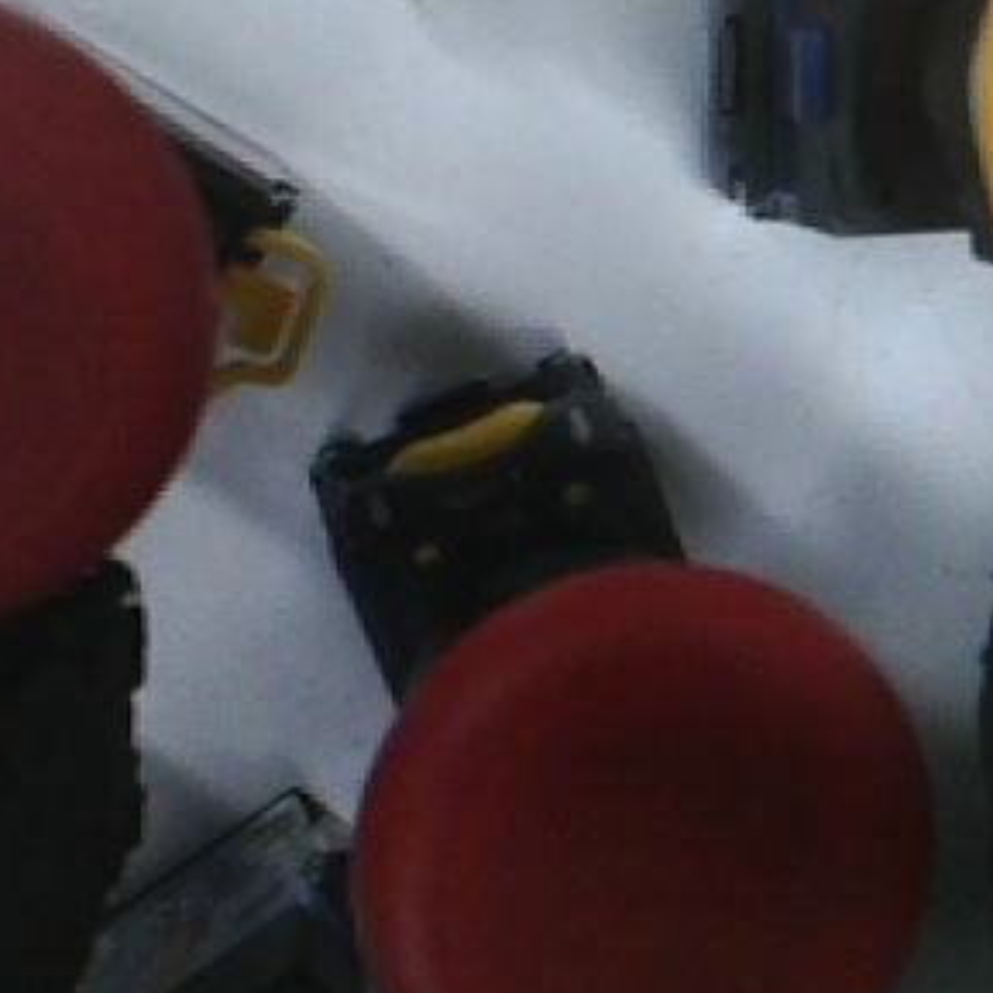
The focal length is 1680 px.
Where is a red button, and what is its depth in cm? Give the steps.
Location: (644, 826)
Edge pixels: (383, 983), (905, 722)
Apparent span = √((905 - 383)² + (983 - 722)²) = 584 px
Physical span ≈ 3.7 cm
Depth = focal length · physical span / apparent span = 1680 · 3.7 / 584 = 10.6 cm
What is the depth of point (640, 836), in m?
0.107
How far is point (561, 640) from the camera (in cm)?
10.6
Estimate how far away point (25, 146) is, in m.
0.094
